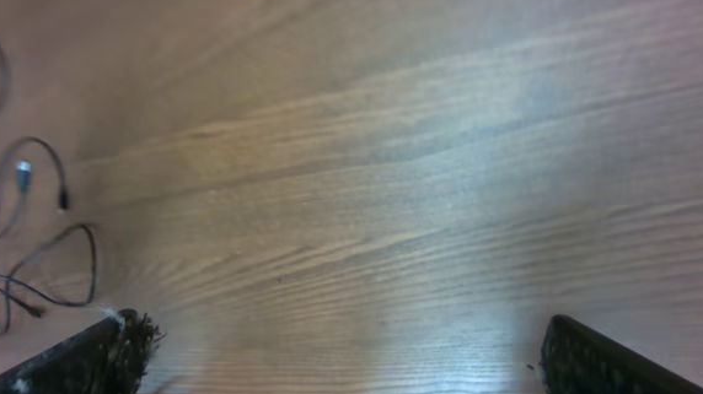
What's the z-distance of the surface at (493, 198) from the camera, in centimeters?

I'd estimate 37.5 centimeters.

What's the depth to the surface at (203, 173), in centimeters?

I'd say 49.6 centimeters.

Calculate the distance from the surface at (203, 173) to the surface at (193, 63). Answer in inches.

I'd say 5.4 inches.

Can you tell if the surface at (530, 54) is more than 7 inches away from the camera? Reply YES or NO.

YES.

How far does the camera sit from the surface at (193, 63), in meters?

Estimated at 0.488 meters.

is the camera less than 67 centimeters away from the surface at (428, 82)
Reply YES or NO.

YES.

